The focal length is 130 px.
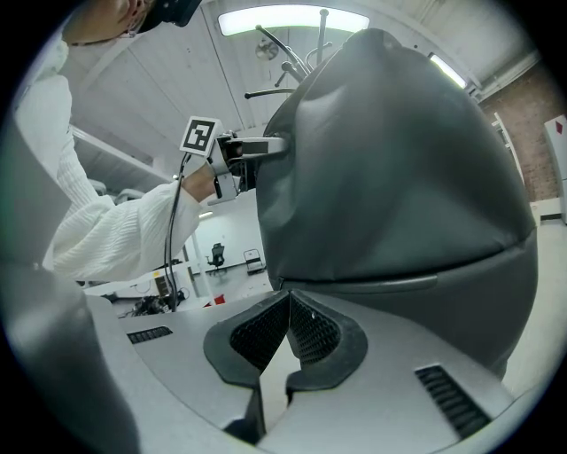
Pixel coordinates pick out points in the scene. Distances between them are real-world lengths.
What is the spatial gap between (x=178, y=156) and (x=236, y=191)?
2.503 m

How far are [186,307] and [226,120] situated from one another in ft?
7.523

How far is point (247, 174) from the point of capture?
0.243m

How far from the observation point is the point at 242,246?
4068 millimetres

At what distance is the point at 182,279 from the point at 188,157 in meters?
1.511

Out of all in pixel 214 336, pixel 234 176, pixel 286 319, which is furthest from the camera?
pixel 234 176

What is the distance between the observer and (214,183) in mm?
218

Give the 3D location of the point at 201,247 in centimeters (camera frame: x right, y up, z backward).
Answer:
(-295.7, -70.9, -398.6)

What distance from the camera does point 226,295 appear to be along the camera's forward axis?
2569mm

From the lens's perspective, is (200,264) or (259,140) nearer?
(259,140)

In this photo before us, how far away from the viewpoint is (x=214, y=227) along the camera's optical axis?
402.5cm

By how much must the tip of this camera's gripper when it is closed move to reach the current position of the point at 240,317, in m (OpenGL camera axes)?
(-0.021, 0.001, 0.042)

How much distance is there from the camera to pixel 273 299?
0.090 m

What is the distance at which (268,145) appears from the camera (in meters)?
0.197

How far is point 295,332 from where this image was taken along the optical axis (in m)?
0.093

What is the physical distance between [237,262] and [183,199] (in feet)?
14.219

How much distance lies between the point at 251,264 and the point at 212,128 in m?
4.163

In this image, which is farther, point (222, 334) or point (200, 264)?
point (200, 264)

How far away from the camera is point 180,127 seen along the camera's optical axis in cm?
126.4

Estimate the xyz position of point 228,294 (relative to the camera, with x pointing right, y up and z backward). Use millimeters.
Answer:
(-1350, -1497, -2598)

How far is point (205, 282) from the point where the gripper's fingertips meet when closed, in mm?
1491

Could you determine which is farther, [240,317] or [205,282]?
[205,282]

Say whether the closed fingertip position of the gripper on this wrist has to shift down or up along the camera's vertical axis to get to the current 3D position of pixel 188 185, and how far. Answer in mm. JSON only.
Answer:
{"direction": "up", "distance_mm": 131}

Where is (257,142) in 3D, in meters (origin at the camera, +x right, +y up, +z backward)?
(-0.053, 0.139, -0.195)

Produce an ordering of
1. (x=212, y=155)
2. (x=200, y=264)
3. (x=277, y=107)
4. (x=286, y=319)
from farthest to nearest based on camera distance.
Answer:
(x=277, y=107), (x=200, y=264), (x=212, y=155), (x=286, y=319)

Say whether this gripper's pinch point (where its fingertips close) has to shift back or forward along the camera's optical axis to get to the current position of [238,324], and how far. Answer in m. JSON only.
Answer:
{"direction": "back", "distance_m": 0.048}

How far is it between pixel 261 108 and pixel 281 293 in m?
2.188
